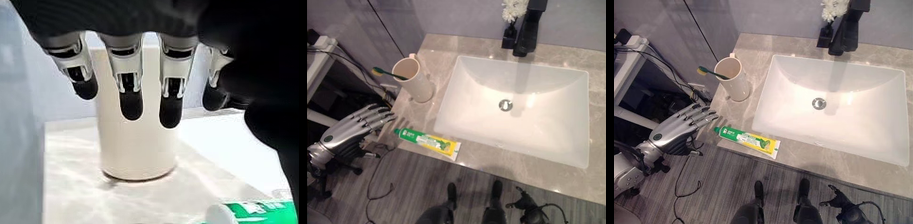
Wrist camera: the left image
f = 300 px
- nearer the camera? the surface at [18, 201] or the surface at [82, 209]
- The surface at [82, 209]
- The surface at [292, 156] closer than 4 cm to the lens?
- No
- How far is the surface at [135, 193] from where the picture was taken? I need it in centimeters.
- 29.8 cm
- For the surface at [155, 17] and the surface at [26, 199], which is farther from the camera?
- The surface at [26, 199]
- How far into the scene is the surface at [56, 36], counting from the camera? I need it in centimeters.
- 10.1 cm
